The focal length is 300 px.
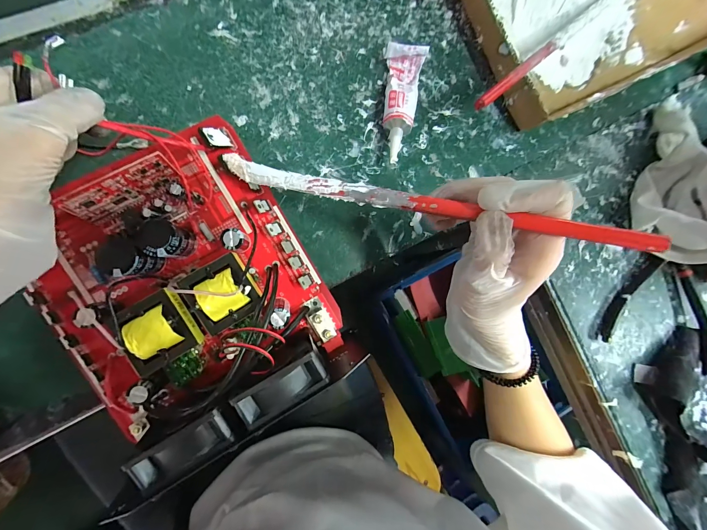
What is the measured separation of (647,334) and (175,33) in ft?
1.66

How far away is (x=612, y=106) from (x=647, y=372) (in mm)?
265

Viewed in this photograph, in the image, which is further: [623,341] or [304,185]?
[623,341]

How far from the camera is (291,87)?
0.25 metres

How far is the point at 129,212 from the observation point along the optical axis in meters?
0.23

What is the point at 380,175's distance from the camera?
10.44 inches

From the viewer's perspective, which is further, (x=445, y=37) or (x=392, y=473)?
(x=392, y=473)

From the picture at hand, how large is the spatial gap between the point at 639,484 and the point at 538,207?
0.34 meters

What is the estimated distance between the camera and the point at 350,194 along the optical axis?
0.19m

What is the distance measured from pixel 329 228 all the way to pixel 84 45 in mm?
224

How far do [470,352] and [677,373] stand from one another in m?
0.21

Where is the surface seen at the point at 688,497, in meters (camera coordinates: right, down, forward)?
(0.321, 0.222, 0.288)

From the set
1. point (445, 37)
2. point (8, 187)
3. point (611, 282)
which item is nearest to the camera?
point (8, 187)

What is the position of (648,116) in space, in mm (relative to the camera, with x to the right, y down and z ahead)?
(293, -147, 298)

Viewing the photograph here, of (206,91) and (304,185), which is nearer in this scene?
(304,185)

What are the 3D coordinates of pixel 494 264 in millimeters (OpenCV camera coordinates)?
(75, 0, 161)

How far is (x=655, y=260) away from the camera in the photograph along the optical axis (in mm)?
299

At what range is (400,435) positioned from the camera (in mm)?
570

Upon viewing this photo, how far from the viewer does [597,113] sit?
29.6 cm

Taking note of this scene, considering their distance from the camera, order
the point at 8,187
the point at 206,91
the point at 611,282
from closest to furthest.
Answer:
the point at 8,187 → the point at 206,91 → the point at 611,282

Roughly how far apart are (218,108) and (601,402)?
17.36 inches

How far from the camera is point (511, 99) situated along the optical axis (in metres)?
0.27

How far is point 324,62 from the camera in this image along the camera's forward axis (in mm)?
253
